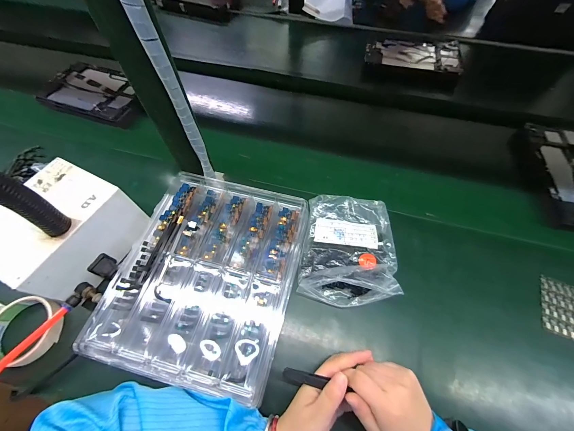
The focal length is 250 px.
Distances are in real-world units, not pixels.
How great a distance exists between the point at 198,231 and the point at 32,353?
258 millimetres

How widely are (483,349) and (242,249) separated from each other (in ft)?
1.16

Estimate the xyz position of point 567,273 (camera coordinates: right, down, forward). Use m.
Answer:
(0.426, 0.088, 0.379)

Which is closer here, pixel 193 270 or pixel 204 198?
pixel 193 270

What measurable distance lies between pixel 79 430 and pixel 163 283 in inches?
5.94

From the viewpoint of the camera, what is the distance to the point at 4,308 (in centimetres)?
35.4

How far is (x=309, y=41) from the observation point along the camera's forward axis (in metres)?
0.87

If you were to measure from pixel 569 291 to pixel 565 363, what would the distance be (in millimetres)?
104

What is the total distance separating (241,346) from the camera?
0.30 metres

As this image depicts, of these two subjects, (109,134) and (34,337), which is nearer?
(34,337)

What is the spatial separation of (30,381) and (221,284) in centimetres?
28.4

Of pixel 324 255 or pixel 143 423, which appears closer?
pixel 143 423

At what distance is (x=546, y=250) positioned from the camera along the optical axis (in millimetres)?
359

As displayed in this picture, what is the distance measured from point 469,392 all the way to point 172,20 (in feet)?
3.75

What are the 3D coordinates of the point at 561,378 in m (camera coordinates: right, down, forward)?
(0.351, 0.208, 0.319)

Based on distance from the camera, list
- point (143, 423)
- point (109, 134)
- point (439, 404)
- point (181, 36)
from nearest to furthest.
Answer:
1. point (143, 423)
2. point (439, 404)
3. point (109, 134)
4. point (181, 36)

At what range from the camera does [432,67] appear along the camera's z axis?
2.063 feet

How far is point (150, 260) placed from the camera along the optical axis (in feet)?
1.11

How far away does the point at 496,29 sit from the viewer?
0.75m

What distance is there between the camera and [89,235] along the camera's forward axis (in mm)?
332

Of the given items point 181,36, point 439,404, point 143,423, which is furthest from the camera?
point 181,36

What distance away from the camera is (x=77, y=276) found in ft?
1.11

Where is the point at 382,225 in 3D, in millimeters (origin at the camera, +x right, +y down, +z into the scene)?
(156, 17, 407)
